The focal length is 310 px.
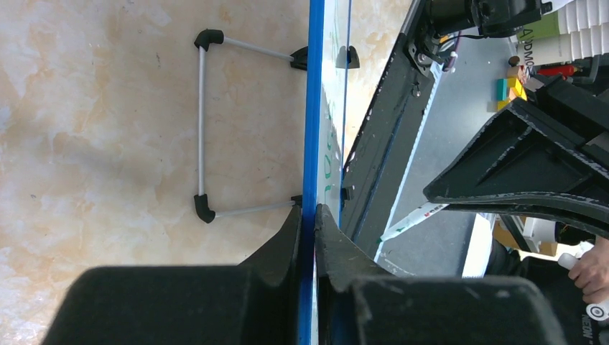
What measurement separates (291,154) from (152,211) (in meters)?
0.142

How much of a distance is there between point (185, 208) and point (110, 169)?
62 mm

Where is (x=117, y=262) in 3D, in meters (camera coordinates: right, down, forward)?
(-0.138, 0.064, 0.220)

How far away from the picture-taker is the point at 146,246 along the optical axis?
9.15 inches

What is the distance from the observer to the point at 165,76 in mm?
233

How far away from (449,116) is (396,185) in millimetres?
211

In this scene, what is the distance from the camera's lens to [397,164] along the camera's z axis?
0.458m

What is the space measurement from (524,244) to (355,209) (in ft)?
2.531

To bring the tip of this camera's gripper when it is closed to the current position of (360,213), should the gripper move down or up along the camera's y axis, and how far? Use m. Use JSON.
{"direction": "down", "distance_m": 0.035}

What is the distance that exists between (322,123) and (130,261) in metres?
0.186

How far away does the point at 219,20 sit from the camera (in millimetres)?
259

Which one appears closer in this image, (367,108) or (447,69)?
(367,108)

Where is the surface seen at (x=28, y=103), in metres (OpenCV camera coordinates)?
(-0.167, -0.041, 0.182)

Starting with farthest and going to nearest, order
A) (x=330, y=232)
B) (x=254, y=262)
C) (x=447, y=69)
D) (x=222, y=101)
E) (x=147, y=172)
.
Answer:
(x=447, y=69)
(x=222, y=101)
(x=147, y=172)
(x=330, y=232)
(x=254, y=262)

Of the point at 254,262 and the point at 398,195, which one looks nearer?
the point at 254,262

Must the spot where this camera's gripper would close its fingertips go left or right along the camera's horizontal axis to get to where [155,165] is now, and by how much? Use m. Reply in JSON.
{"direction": "left", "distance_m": 0.116}

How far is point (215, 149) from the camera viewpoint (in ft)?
0.868

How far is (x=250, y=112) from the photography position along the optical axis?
0.286m

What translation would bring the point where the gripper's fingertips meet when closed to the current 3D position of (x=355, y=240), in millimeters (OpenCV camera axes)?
(59, 69, 253)

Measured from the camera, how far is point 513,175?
0.191 metres

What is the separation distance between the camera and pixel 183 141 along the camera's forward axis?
0.806ft

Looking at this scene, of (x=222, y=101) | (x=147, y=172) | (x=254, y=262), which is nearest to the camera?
(x=254, y=262)

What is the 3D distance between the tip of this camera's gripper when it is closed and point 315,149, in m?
0.037

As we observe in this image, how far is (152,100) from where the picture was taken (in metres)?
0.228

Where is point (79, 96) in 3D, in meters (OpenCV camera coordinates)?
(-0.149, -0.049, 0.198)

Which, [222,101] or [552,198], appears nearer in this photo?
[552,198]

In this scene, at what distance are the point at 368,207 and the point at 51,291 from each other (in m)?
0.331
